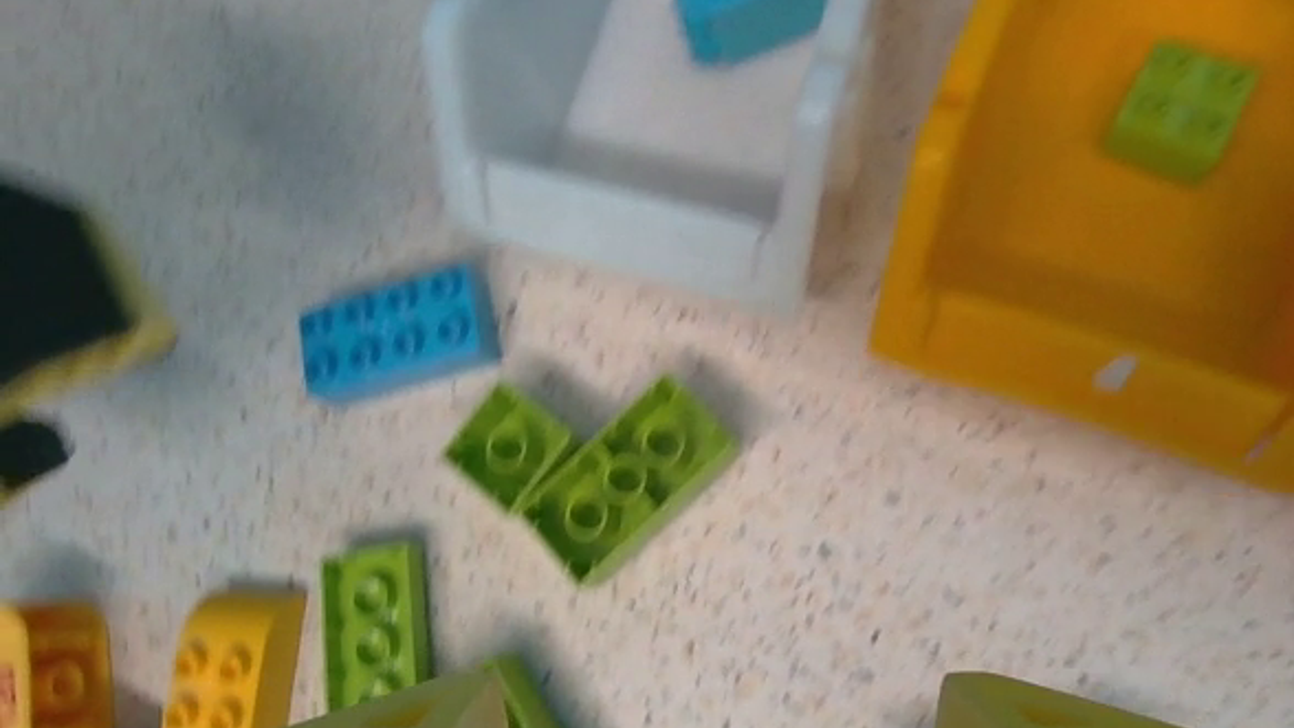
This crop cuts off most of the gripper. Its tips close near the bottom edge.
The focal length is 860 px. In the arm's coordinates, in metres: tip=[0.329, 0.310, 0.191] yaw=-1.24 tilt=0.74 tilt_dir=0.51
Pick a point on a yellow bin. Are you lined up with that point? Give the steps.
Yellow bin: pixel (1220, 320)
Spot straight below the gripper: (813, 658)
Error right in the image ≈ 0.127 m
Error up in the image ≈ 0.098 m
Image right, in the arm's axes = (cos(yaw), sin(yaw)) = (cos(-1.24), sin(-1.24)) = (0.325, -0.946)
Image up, in the arm's axes = (-sin(yaw), cos(yaw)) = (0.946, 0.325)
Move = error right · image right + error up · image up = 0.127 · (0.325, -0.946) + 0.098 · (0.946, 0.325) = (0.134, -0.088) m
Goal = tip + move = (0.329, 0.310) + (0.134, -0.088) = (0.463, 0.222) m
Length of the move = √(0.134² + (-0.088)²) = 0.160 m
Lined up (within 0.02 m)? 0.160 ≥ 0.02, so no
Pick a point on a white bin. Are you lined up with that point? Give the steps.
White bin: pixel (588, 146)
Spot straight below the gripper: (813, 658)
Error right in the image ≈ -0.074 m
Error up in the image ≈ 0.179 m
Image right, in the arm's axes = (cos(yaw), sin(yaw)) = (cos(-1.24), sin(-1.24)) = (0.325, -0.946)
Image up, in the arm's axes = (-sin(yaw), cos(yaw)) = (0.946, 0.325)
Move = error right · image right + error up · image up = -0.074 · (0.325, -0.946) + 0.179 · (0.946, 0.325) = (0.145, 0.128) m
Goal = tip + move = (0.329, 0.310) + (0.145, 0.128) = (0.474, 0.438) m
Length of the move = √(0.145² + 0.128²) = 0.193 m
Lined up (within 0.02 m)? 0.193 ≥ 0.02, so no
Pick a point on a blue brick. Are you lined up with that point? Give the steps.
Blue brick: pixel (403, 333)
Spot straight below the gripper: (813, 658)
Error right in the image ≈ -0.130 m
Error up in the image ≈ 0.105 m
Image right, in the arm's axes = (cos(yaw), sin(yaw)) = (cos(-1.24), sin(-1.24)) = (0.325, -0.946)
Image up, in the arm's axes = (-sin(yaw), cos(yaw)) = (0.946, 0.325)
Move = error right · image right + error up · image up = -0.130 · (0.325, -0.946) + 0.105 · (0.946, 0.325) = (0.057, 0.157) m
Goal = tip + move = (0.329, 0.310) + (0.057, 0.157) = (0.386, 0.467) m
Length of the move = √(0.057² + 0.157²) = 0.167 m
Lined up (within 0.02 m)? 0.167 ≥ 0.02, so no
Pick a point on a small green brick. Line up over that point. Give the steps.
Small green brick: pixel (1180, 113)
Spot straight below the gripper: (813, 658)
Error right in the image ≈ 0.117 m
Error up in the image ≈ 0.157 m
Image right, in the arm's axes = (cos(yaw), sin(yaw)) = (cos(-1.24), sin(-1.24)) = (0.325, -0.946)
Image up, in the arm's axes = (-sin(yaw), cos(yaw)) = (0.946, 0.325)
Move = error right · image right + error up · image up = 0.117 · (0.325, -0.946) + 0.157 · (0.946, 0.325) = (0.187, -0.060) m
Goal = tip + move = (0.329, 0.310) + (0.187, -0.060) = (0.516, 0.250) m
Length of the move = √(0.187² + (-0.060)²) = 0.196 m
Lined up before moving (within 0.02 m)? 0.196 ≥ 0.02, so no
